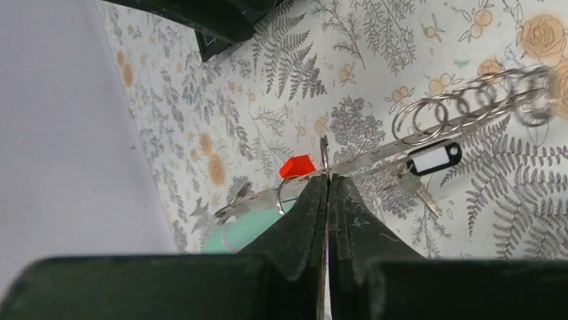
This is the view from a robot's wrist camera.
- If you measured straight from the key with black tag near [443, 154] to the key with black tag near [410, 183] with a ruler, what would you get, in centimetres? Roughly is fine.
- Approx. 4 centimetres.
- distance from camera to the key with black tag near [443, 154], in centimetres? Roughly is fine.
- Approx. 32 centimetres.
